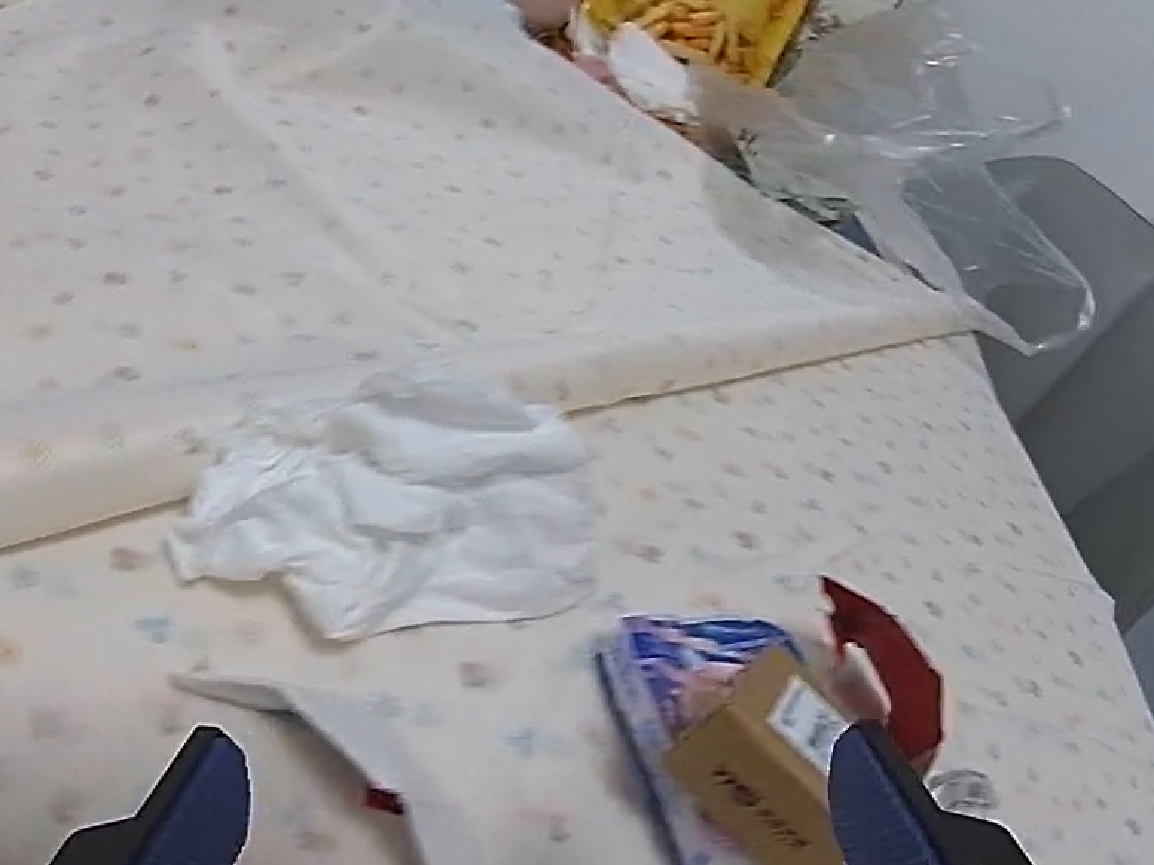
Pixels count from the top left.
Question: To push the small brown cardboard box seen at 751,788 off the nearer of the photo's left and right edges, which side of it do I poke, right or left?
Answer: left

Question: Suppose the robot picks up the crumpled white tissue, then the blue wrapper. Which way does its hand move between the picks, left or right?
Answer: right

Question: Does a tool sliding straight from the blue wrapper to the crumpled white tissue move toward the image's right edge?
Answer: no

